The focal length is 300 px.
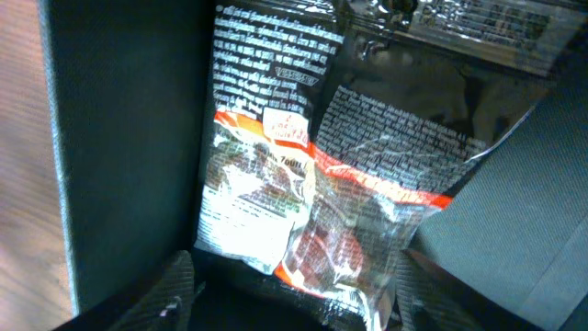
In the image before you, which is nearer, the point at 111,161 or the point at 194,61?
the point at 111,161

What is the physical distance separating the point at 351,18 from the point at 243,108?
0.06 meters

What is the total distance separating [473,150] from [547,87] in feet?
0.11

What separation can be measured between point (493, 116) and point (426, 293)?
0.07 meters

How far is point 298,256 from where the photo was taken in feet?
0.48

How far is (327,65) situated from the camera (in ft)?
0.40

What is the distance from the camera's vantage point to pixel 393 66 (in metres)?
0.12

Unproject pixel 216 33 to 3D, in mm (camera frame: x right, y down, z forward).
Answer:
(-32, -56, 128)

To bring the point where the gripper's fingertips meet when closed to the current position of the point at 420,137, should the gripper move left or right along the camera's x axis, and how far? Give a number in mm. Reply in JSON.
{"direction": "right", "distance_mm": 49}

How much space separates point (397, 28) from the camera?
111 millimetres

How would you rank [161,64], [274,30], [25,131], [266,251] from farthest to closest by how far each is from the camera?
[25,131], [266,251], [274,30], [161,64]

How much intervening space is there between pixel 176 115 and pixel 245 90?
0.03 m

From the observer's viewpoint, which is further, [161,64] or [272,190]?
[272,190]

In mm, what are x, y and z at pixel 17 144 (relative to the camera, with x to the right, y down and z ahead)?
(-179, -13, 193)

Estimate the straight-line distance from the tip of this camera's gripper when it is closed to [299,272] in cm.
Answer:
5.8

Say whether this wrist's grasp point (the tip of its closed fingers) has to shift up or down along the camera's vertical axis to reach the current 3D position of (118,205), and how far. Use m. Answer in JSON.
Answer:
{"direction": "up", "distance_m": 0.021}

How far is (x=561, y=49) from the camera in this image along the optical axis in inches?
3.97

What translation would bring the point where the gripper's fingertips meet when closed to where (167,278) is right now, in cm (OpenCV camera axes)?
(-3.3, -0.5, -1.6)

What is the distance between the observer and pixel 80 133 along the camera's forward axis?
0.08m

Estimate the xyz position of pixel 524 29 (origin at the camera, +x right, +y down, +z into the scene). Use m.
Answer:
(0.079, -0.046, 0.100)

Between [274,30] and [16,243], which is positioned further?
[16,243]

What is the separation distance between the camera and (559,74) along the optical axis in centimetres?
10.5

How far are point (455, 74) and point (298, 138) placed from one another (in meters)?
0.07

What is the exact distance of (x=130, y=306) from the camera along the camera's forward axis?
6.3 centimetres

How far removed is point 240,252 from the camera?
15.8 centimetres

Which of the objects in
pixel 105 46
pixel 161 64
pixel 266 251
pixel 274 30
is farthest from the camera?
pixel 266 251

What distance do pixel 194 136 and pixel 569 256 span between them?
0.18 metres
